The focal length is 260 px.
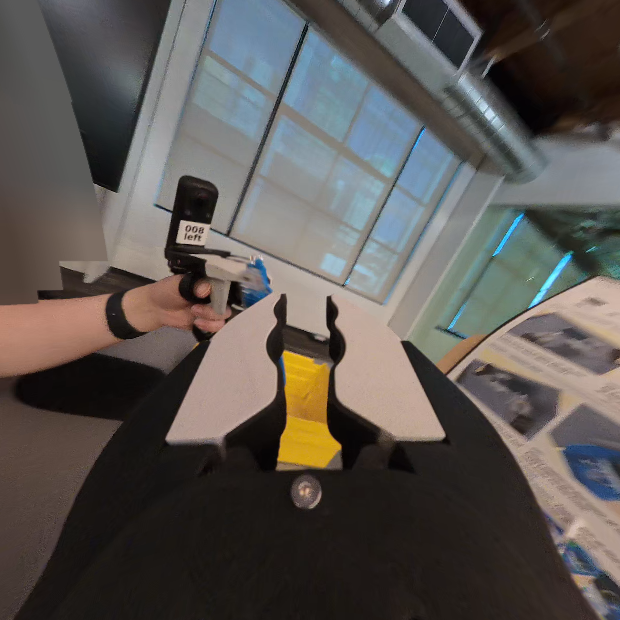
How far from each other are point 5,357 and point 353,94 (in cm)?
337.0

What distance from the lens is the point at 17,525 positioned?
24.3cm

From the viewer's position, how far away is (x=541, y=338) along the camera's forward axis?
15.61 inches

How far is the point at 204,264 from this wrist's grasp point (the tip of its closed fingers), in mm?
157

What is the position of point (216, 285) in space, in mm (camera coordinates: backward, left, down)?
(-270, 97, -26)

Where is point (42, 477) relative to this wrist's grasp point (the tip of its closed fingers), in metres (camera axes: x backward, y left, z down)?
(-0.138, 0.290, 0.189)

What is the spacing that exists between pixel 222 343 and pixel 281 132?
3.107m

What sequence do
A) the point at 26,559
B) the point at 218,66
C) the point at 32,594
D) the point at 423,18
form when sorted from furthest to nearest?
the point at 218,66, the point at 423,18, the point at 26,559, the point at 32,594

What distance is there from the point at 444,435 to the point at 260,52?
3298mm

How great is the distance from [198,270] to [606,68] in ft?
12.592

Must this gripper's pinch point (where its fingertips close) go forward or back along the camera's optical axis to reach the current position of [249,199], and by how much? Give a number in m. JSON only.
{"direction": "forward", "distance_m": 2.601}

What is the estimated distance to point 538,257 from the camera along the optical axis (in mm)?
4323

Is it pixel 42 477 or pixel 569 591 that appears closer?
pixel 569 591

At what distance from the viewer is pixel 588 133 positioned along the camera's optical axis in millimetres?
2472

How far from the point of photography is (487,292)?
14.065ft

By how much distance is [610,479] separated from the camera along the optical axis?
0.269 m

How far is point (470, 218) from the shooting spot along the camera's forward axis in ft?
10.354

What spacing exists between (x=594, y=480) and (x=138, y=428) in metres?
0.431

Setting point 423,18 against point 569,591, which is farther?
point 423,18

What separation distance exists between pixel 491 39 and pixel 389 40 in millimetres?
1048

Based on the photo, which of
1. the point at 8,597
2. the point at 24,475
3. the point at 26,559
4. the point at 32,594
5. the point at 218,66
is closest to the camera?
the point at 32,594

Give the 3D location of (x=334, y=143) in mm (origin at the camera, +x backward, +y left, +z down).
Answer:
(-2792, -258, -1790)

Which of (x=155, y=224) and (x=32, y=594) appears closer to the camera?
(x=32, y=594)

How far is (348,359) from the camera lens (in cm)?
8.7

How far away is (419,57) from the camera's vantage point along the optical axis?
6.460 feet

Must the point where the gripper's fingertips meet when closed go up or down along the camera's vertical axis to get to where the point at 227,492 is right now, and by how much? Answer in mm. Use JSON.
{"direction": "down", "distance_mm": 42}

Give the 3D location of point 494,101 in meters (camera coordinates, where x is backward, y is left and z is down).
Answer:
(-2.278, -1.616, -1.826)
